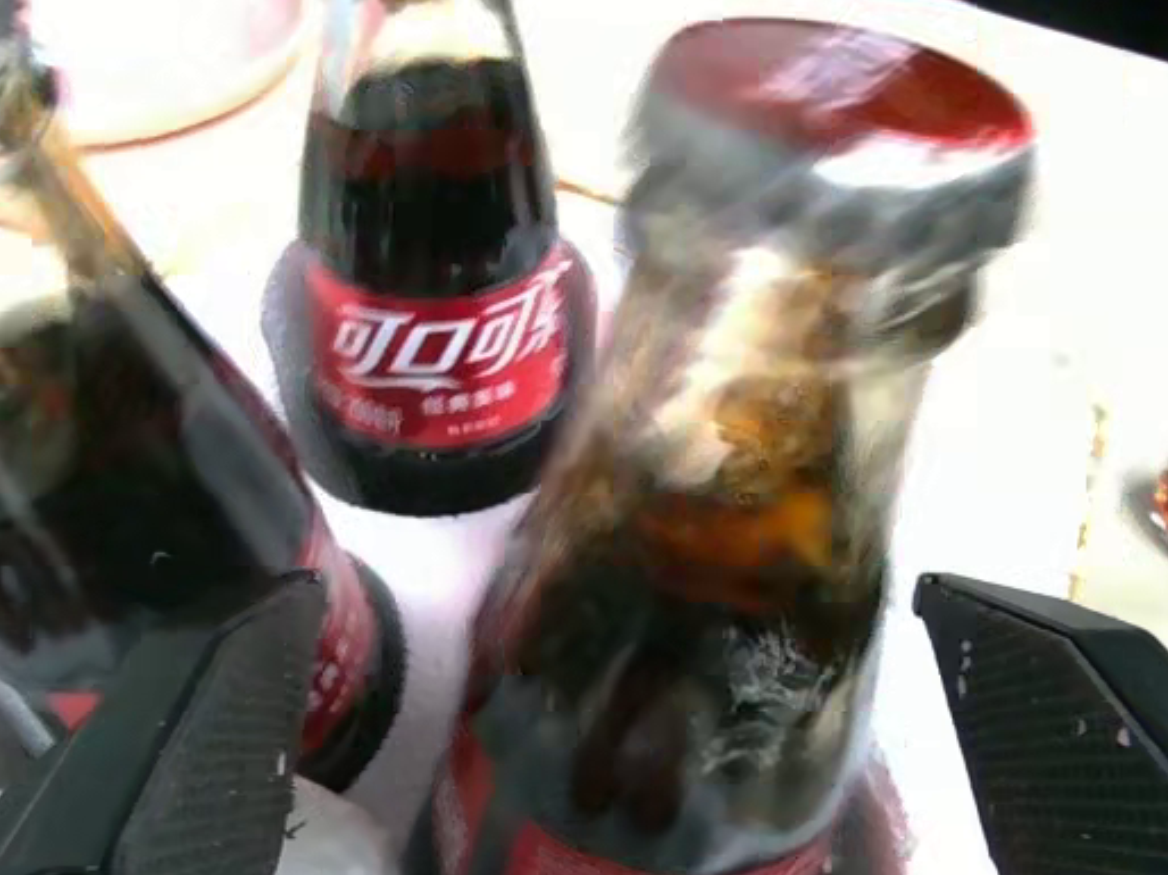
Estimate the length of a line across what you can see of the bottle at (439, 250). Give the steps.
Actual size ≈ 5.3 cm
Edges: (298, 250), (573, 250)
Size in the image = 573 − 298 = 275 px
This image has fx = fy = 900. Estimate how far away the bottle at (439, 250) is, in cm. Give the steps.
Distance = focal length × actual size ÷ size in the image = 900 × 5.3 ÷ 275 = 17.3 cm
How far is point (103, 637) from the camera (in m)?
0.101
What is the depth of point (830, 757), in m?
0.095
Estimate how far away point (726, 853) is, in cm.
9.4
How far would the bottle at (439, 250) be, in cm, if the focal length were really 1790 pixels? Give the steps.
Distance = focal length × actual size ÷ size in the image = 1790 × 5.3 ÷ 275 = 34.5 cm
